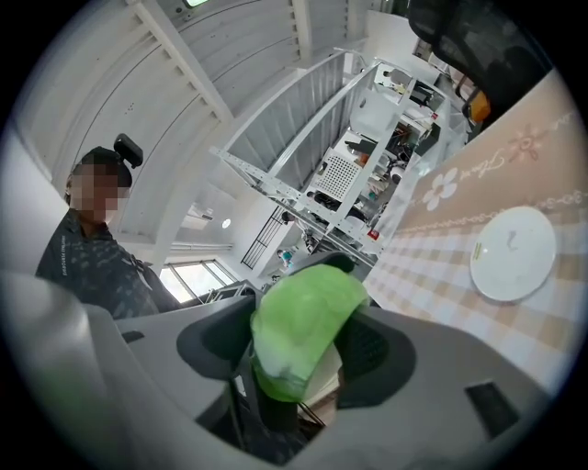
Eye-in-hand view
How far into the scene is point [333, 215], counting from the camera? Answer: 65.6 cm
distance camera point [339, 190] Answer: 74.5 cm
How far off is point [183, 194] from whoever took this picture? Answer: 148.1 cm
Which sits further from the lens, point [350, 142] or point [390, 285]? Answer: point [350, 142]
